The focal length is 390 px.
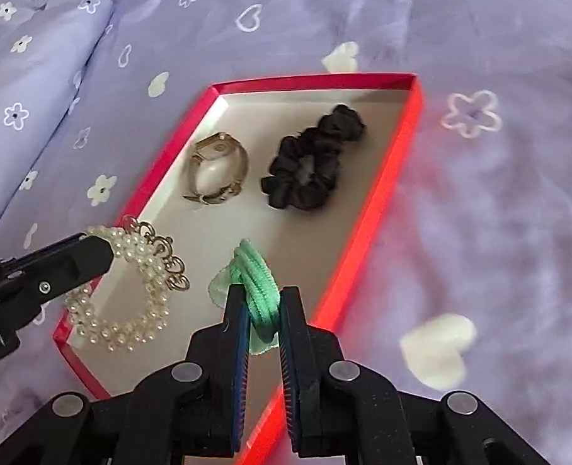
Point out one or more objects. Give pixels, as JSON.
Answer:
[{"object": "mint-green elastic hair tie", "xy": [254, 278]}]

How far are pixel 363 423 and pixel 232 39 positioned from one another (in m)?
0.433

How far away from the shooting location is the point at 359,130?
251mm

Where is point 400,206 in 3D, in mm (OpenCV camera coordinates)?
(69, -15, 228)

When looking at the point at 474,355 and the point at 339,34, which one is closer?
the point at 474,355

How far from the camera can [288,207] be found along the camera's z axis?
0.884 feet

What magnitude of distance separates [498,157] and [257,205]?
17.1 centimetres

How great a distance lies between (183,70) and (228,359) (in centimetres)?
42.8

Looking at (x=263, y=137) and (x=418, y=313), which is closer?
(x=418, y=313)

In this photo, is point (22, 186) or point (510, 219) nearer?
point (510, 219)

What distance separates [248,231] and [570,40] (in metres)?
0.279

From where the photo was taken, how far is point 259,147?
0.318 m

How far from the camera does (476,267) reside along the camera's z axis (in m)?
0.186

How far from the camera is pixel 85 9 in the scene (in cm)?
53.9

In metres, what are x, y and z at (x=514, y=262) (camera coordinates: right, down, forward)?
(0.118, 0.018, 0.176)

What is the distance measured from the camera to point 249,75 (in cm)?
37.3

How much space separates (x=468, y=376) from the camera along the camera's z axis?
16.0 centimetres

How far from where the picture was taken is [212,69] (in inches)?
15.94
